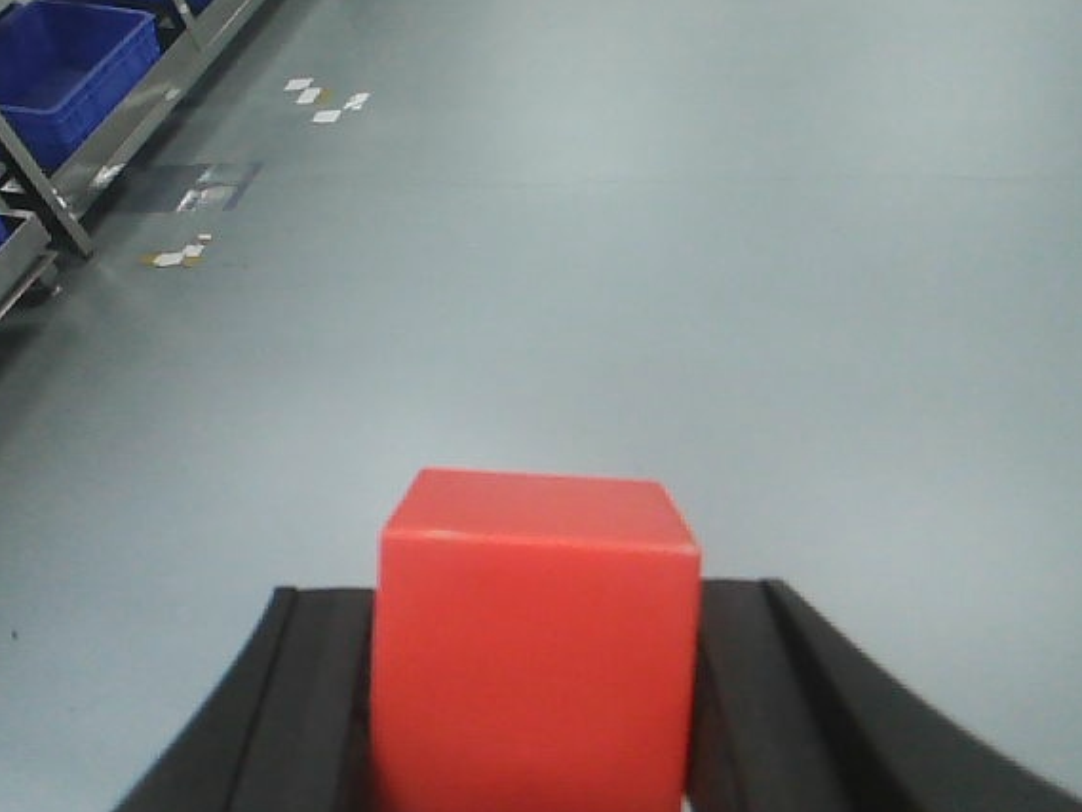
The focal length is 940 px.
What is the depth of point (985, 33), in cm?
205.0
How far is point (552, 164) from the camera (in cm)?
195.0
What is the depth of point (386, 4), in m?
2.508
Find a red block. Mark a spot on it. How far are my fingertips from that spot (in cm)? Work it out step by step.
Where the fingertips would meet: pixel (524, 628), depth ≈ 12.0 cm
Red block: pixel (537, 599), depth ≈ 9.7 cm
Forward = object depth - fingertip depth = 9.7 - 12.0 = -2.3 cm
Right of the fingertips ≈ 0.1 cm
Down from the fingertips ≈ -0.9 cm
Total distance = √(forward² + right² + down²) = √((-2.3)² + 0.1² + (-0.9)²) = 2.5 cm
